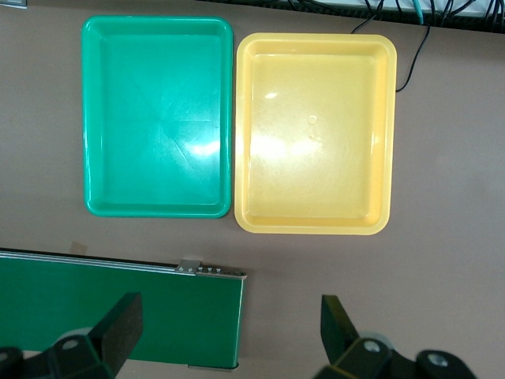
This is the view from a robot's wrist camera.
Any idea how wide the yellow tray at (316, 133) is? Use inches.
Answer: 10 in
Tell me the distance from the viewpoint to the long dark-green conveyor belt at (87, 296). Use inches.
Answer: 19 in
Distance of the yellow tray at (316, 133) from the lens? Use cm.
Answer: 54 cm
